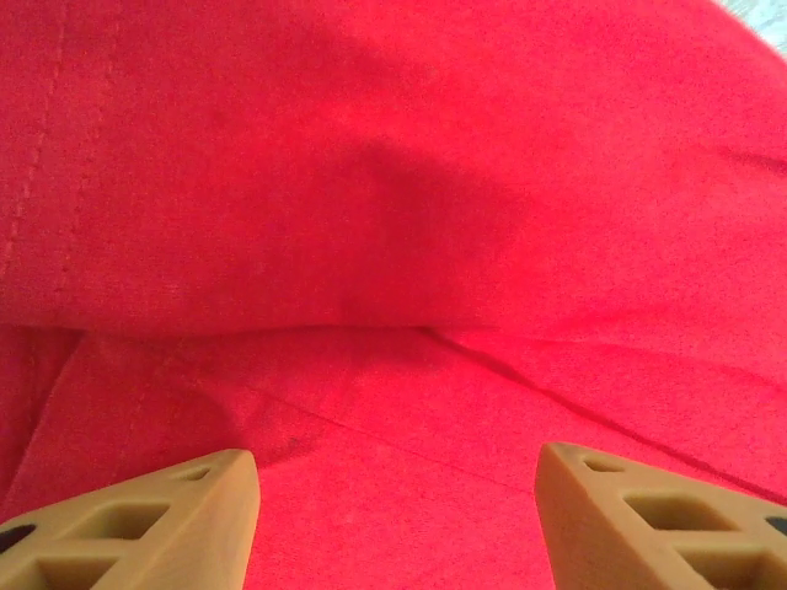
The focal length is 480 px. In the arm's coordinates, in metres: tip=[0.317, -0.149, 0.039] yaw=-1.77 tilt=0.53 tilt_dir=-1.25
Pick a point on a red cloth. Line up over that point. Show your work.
Red cloth: pixel (252, 191)
Spot straight below the gripper: (356, 427)
Gap right in the image ≈ -0.021 m
Gap up in the image ≈ 0.052 m
Image right, in the arm's axes = (cos(yaw), sin(yaw)) = (cos(-1.77), sin(-1.77)) = (-0.198, -0.980)
Image up, in the arm's axes = (-sin(yaw), cos(yaw)) = (0.980, -0.198)
Move = gap right * image right + gap up * image up = -0.021 * (-0.198, -0.980) + 0.052 * (0.980, -0.198) = (0.055, 0.010) m
Target = tip + move = (0.317, -0.149) + (0.055, 0.010) = (0.372, -0.139) m
Length of the move = sqrt(0.055^2 + 0.010^2) = 0.056 m
Already lined up (within 0.02 m)? 0.056 >= 0.02, so no
